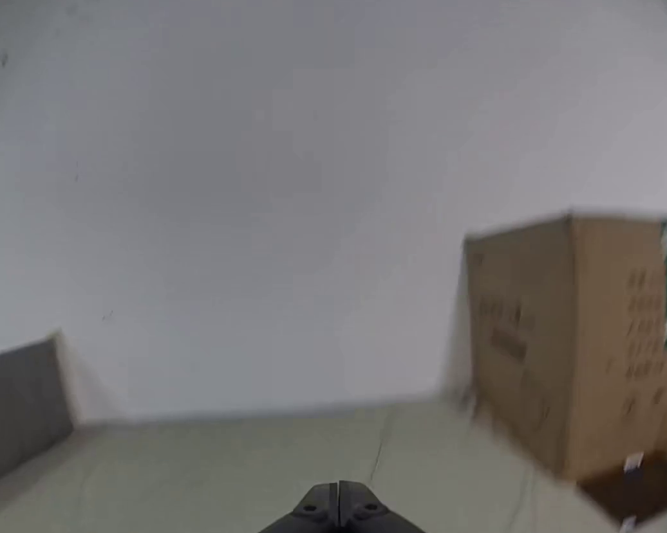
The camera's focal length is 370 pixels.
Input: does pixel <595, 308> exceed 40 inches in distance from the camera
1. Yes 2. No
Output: 2.
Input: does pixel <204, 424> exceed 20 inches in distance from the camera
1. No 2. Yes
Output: 2.
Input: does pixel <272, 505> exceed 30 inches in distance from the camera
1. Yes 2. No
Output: 2.
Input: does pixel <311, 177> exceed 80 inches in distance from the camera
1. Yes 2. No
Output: 2.
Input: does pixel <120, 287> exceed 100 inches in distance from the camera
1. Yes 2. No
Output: 2.
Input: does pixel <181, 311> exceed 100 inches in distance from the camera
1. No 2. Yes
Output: 1.
